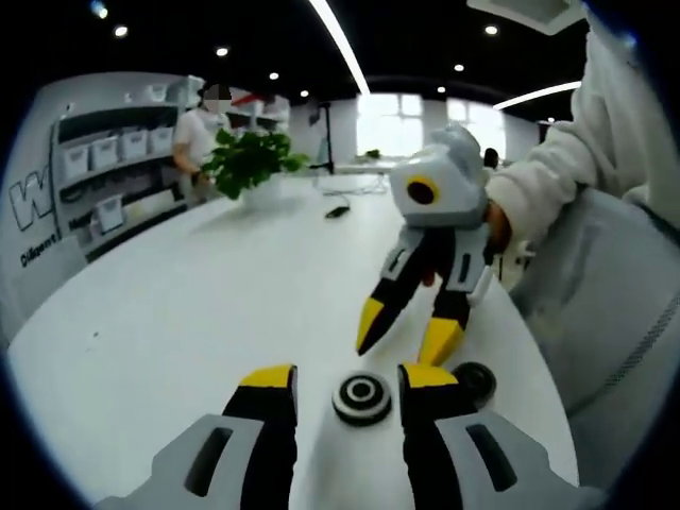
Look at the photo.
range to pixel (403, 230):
8.8 inches
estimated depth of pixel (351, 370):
7.1 inches
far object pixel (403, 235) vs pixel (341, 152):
pixel (341, 152)
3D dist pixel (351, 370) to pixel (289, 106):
216.9 inches
